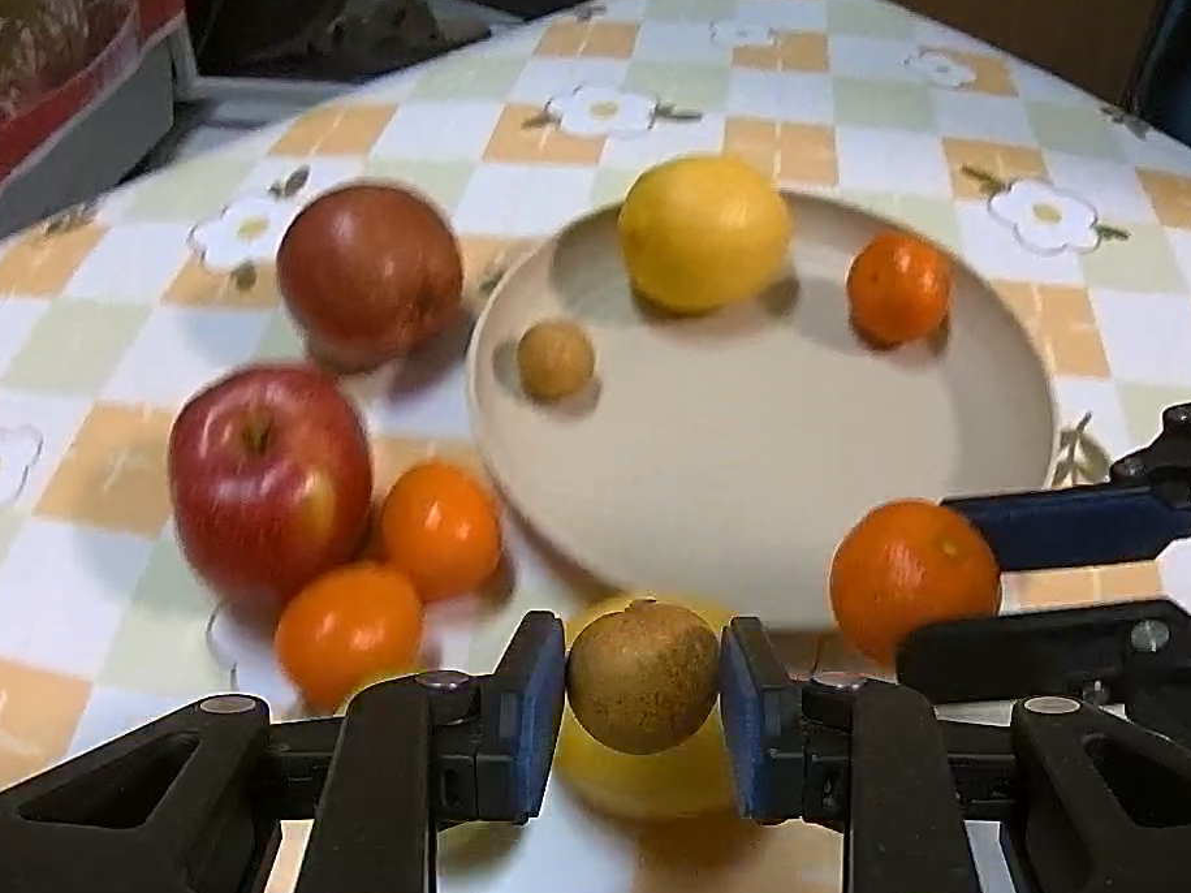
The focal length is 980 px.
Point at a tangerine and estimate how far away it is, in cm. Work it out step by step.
Pixel: (898, 290)
Edges: (890, 351), (906, 234)
Size in the image = sqrt((906 - 890)**2 + (351 - 234)**2) = 118 px
Actual size ~ 4.3 cm
Distance from the camera = focal length * actual size / size in the image = 980 * 4.3 / 118 = 35.7 cm
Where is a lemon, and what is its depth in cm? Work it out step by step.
Pixel: (703, 232)
Edges: (621, 256), (789, 210)
Size in the image = sqrt((789 - 621)**2 + (256 - 210)**2) = 174 px
Actual size ~ 6.3 cm
Distance from the camera = focal length * actual size / size in the image = 980 * 6.3 / 174 = 35.5 cm
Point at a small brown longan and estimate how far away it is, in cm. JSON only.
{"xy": [644, 677], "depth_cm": 15.8}
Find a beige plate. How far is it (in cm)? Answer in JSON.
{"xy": [759, 492], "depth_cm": 30.8}
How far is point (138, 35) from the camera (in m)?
1.076
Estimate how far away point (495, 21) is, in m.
1.488
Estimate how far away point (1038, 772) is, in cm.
8.7
